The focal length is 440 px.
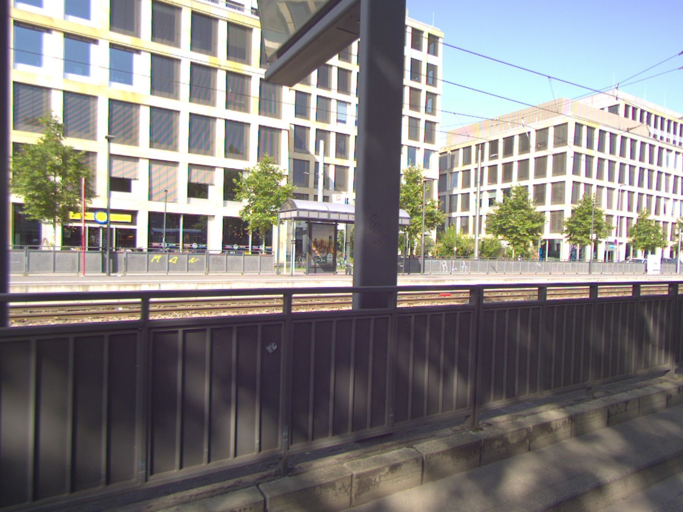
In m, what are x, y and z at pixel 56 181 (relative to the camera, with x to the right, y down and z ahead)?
(-15.64, -3.91, 23.96)

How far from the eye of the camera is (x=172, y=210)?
33352 mm

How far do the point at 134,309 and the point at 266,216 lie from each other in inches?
793

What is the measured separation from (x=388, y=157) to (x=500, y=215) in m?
43.0

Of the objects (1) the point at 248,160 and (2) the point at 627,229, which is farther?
(2) the point at 627,229

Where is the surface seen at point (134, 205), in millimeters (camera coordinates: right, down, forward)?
(-15017, -3487, 31720)

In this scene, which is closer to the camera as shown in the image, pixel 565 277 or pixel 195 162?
pixel 565 277

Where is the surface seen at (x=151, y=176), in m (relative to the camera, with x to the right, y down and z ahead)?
(-14.09, -5.65, 32.49)

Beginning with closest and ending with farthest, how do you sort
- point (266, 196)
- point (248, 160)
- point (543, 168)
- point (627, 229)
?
1. point (266, 196)
2. point (248, 160)
3. point (627, 229)
4. point (543, 168)

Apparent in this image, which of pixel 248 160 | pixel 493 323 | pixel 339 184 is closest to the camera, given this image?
pixel 493 323

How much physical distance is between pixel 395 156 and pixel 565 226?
2152 inches

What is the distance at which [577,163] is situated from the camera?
60270 millimetres

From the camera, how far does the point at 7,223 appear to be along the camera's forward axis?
27927 millimetres

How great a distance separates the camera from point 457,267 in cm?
2388

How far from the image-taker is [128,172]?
3168 cm

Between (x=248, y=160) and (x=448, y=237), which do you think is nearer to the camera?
(x=248, y=160)

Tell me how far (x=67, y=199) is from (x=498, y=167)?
5981 centimetres

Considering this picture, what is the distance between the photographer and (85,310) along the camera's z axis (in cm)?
901

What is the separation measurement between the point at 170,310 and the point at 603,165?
225ft

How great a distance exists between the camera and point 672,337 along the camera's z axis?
184 inches

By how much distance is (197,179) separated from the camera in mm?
34328

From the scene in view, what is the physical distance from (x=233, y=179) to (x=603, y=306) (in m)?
23.9

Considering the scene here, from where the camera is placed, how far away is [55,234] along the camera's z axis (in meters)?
29.5
